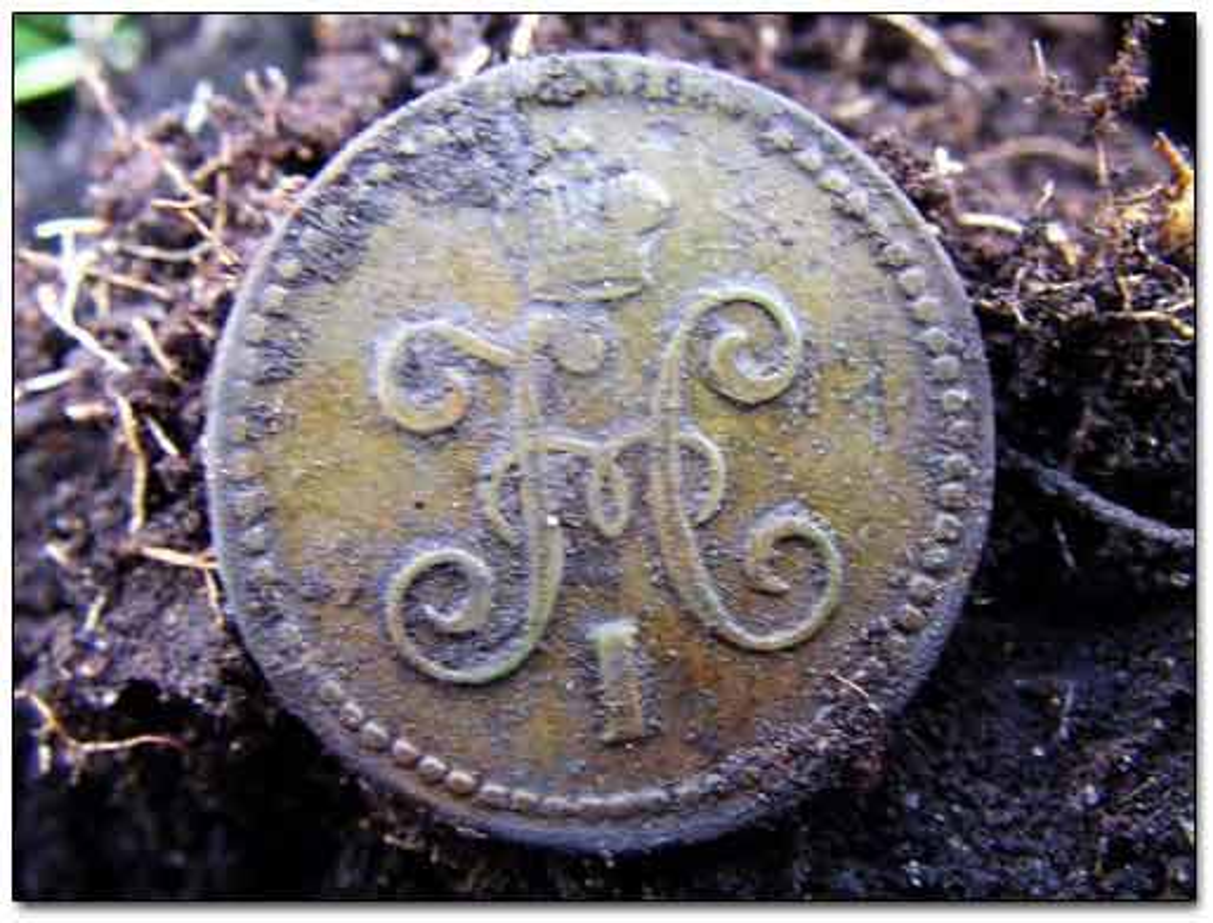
lens-to-root @ <1098, 503> distance:
8.3 centimeters.
width (the old coin @ <598, 452>):
2.8 centimeters.
estimated depth of the old coin @ <598, 452>:
7.8 centimeters.
d(the old coin @ <598, 452>, the root @ <1098, 503>):
1.9 centimeters.
